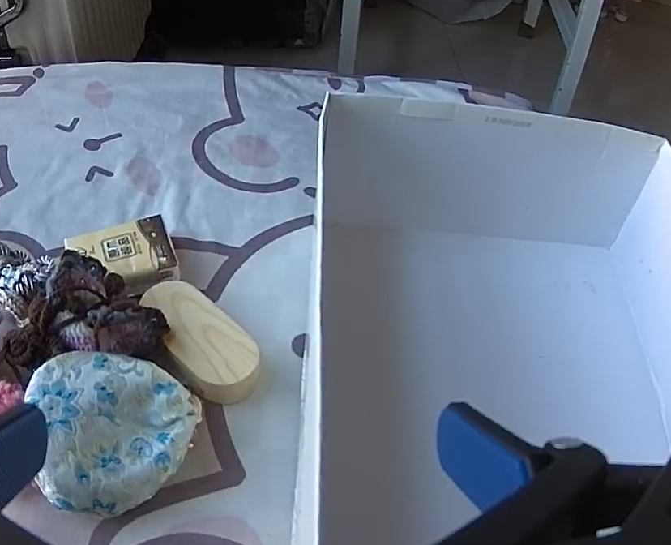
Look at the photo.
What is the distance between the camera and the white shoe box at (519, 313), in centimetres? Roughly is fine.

About 42 centimetres.

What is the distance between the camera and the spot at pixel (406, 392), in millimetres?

The spot at pixel (406, 392) sits about 371 millimetres away.

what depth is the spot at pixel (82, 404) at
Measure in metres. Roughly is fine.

Around 0.29 metres.

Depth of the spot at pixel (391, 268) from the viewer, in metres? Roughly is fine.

About 0.44 metres.

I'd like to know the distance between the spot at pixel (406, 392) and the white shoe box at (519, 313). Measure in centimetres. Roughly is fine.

Around 11 centimetres.

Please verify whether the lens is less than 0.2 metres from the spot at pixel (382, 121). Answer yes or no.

no

